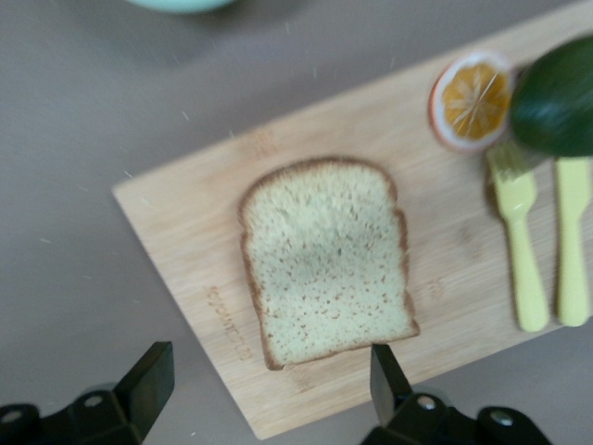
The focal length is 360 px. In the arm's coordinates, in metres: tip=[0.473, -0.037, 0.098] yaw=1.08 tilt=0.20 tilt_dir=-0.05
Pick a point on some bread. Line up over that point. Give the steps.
Bread: at (324, 247)
Going straight down, the gripper lands at: (270, 275)
Offset right in the image ≈ 0.038 m
Offset up in the image ≈ 0.018 m
Image right, in the arm's axes = (cos(yaw), sin(yaw)) = (cos(1.08), sin(1.08)) = (0.471, 0.882)
Image up, in the arm's axes = (-sin(yaw), cos(yaw)) = (-0.882, 0.471)
Move = offset right · image right + offset up · image up = 0.038 · (0.471, 0.882) + 0.018 · (-0.882, 0.471) = (0.002, 0.042) m
Goal = tip + move = (0.473, -0.037) + (0.002, 0.042) = (0.475, 0.005) m
Distance to move = √(0.002² + 0.042²) = 0.042 m
Lined up before moving (within 0.02 m)? 0.042 ≥ 0.02, so no
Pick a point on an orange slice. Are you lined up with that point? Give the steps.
Orange slice: at (470, 96)
Going straight down, the gripper lands at: (270, 275)
Offset right in the image ≈ 0.131 m
Offset up in the image ≈ 0.114 m
Image right, in the arm's axes = (cos(yaw), sin(yaw)) = (cos(1.08), sin(1.08)) = (0.471, 0.882)
Image up, in the arm's axes = (-sin(yaw), cos(yaw)) = (-0.882, 0.471)
Move = offset right · image right + offset up · image up = 0.131 · (0.471, 0.882) + 0.114 · (-0.882, 0.471) = (-0.039, 0.169) m
Goal = tip + move = (0.473, -0.037) + (-0.039, 0.169) = (0.434, 0.132) m
Distance to move = √((-0.039)² + 0.169²) = 0.173 m
Lined up (within 0.02 m)? 0.173 ≥ 0.02, so no
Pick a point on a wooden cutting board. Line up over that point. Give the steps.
Wooden cutting board: at (180, 208)
Going straight down, the gripper lands at: (270, 275)
Offset right in the image ≈ -0.056 m
Offset up in the image ≈ 0.047 m
Image right, in the arm's axes = (cos(yaw), sin(yaw)) = (cos(1.08), sin(1.08)) = (0.471, 0.882)
Image up, in the arm's axes = (-sin(yaw), cos(yaw)) = (-0.882, 0.471)
Move = offset right · image right + offset up · image up = -0.056 · (0.471, 0.882) + 0.047 · (-0.882, 0.471) = (-0.068, -0.027) m
Goal = tip + move = (0.473, -0.037) + (-0.068, -0.027) = (0.405, -0.064) m
Distance to move = √((-0.068)² + (-0.027)²) = 0.073 m
Lined up before moving (within 0.02 m)? 0.073 ≥ 0.02, so no
